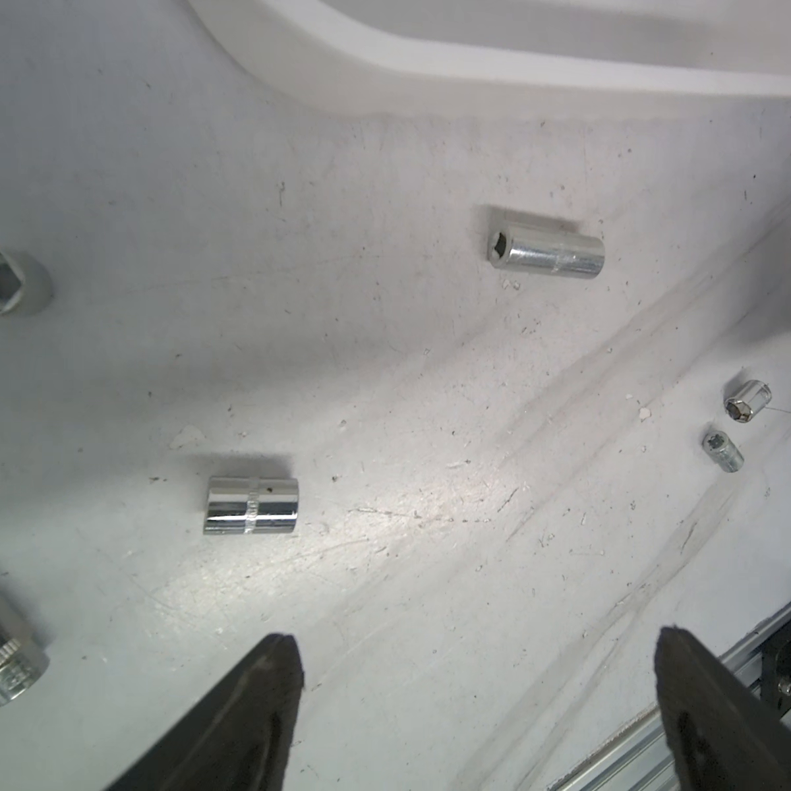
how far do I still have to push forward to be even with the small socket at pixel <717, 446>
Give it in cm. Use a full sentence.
Counting only the direction the gripper points, the small socket at pixel <717, 446> is ahead of the jaw tips by 16.2 cm.

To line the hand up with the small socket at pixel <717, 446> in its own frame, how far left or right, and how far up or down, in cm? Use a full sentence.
The sideways and vertical offset from the gripper's axis to the small socket at pixel <717, 446> is 15.4 cm to the right and 5.8 cm down.

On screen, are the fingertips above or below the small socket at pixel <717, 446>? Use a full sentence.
In the shot, the fingertips are below the small socket at pixel <717, 446>.

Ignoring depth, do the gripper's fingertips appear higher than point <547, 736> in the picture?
Yes.

